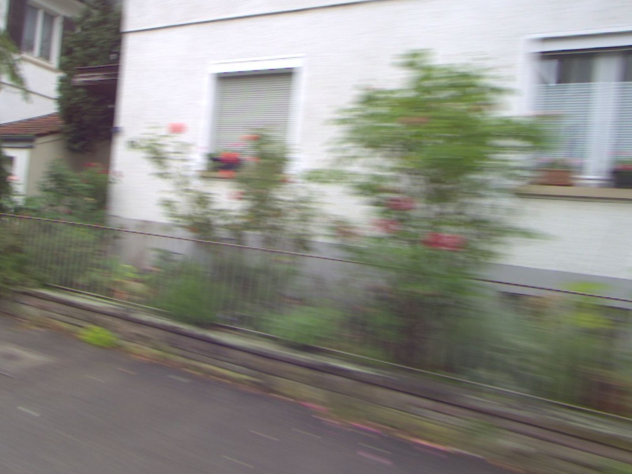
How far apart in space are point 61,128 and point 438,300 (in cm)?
1038

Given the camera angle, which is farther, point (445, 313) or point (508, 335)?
point (508, 335)

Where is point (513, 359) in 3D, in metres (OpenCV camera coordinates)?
(1.47, 0.90, 4.33)

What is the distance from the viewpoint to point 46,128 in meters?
12.5

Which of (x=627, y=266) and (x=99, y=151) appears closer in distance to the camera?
(x=627, y=266)

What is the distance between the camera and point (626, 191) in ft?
19.9

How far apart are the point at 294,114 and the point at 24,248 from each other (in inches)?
157

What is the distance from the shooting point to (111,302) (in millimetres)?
5513

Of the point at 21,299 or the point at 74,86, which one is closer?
the point at 21,299

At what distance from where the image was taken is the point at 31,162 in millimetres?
11313

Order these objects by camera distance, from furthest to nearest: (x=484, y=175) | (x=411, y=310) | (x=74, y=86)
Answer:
(x=74, y=86) → (x=411, y=310) → (x=484, y=175)

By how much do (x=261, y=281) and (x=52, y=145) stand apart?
352 inches

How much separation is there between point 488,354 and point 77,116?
1001 centimetres

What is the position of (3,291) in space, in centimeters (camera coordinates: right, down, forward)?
(-349, 59, 557)

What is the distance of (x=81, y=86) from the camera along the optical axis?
9.78 meters

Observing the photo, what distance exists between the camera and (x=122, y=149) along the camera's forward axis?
890cm

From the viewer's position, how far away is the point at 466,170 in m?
3.48

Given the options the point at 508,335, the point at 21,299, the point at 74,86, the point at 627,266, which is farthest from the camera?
the point at 74,86

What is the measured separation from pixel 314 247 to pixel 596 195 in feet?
10.6

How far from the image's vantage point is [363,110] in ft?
15.8

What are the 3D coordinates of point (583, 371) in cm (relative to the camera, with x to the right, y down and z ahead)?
(171, 84, 378)

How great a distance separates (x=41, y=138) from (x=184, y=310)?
889 centimetres

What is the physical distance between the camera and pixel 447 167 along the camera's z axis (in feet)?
11.7
